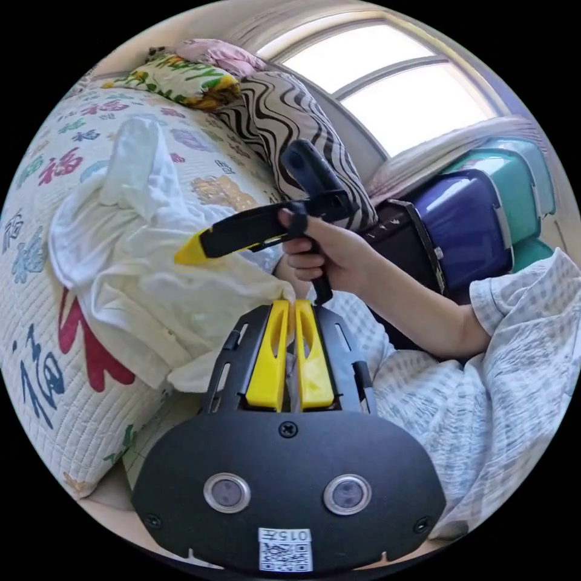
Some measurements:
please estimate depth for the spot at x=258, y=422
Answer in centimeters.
4.7 cm
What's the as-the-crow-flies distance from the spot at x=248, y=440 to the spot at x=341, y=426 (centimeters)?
3.1 cm
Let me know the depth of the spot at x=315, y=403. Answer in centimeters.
6.0 cm
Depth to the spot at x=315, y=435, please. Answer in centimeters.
4.4 cm
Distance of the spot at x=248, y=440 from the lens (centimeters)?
4.2 cm
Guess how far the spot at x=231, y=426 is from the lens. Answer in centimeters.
4.5 cm
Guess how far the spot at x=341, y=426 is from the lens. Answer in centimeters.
4.6 cm
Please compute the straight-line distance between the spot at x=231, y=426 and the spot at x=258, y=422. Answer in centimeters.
0.9 cm
